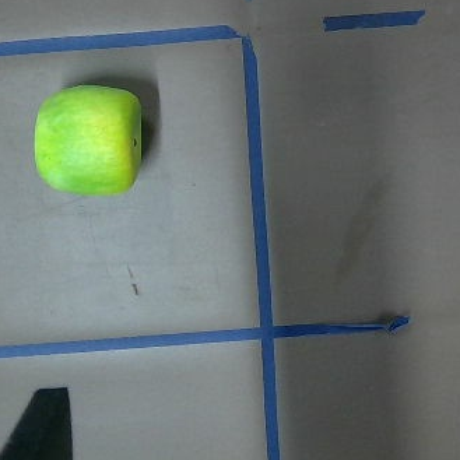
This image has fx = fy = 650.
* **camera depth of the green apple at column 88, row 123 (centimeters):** 41.5
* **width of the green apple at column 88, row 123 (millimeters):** 68
